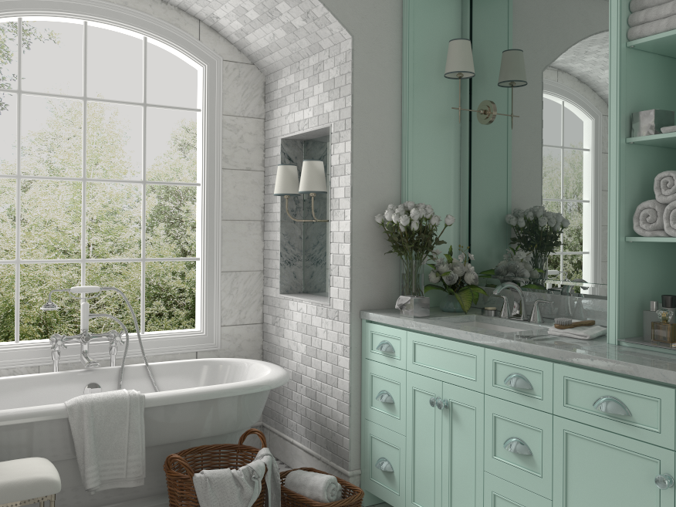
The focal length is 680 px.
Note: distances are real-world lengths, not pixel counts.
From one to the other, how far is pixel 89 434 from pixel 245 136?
241 centimetres

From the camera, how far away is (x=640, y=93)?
2887mm

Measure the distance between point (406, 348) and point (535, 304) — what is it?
712 millimetres

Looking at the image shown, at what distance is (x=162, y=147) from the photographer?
32.0 ft

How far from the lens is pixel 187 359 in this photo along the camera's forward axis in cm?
451

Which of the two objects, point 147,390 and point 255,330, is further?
point 255,330

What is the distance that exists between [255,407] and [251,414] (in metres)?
0.04

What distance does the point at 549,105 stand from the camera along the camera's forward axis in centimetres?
369

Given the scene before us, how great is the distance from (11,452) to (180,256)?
6.74 meters

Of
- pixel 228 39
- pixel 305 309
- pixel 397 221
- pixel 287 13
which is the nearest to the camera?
pixel 397 221

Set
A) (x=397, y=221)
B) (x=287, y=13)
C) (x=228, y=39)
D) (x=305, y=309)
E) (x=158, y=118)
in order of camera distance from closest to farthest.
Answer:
1. (x=397, y=221)
2. (x=287, y=13)
3. (x=305, y=309)
4. (x=228, y=39)
5. (x=158, y=118)

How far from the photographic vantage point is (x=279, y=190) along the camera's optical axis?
4.54 metres

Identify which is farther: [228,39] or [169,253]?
[169,253]

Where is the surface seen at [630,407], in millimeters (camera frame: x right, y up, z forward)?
(1061, -557, 2486)

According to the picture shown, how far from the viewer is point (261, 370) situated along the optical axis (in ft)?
14.3

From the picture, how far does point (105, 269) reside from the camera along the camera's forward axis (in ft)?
30.9

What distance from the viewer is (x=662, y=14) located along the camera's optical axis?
8.81ft

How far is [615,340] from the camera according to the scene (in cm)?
286

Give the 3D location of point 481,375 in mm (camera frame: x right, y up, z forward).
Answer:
(659, -560, 3155)

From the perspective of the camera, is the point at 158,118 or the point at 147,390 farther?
the point at 158,118

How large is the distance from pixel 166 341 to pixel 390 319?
5.70 feet

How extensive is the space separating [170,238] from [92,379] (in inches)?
230

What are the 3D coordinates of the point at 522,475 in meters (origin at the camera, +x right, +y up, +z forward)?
(0.79, -0.95, 2.95)
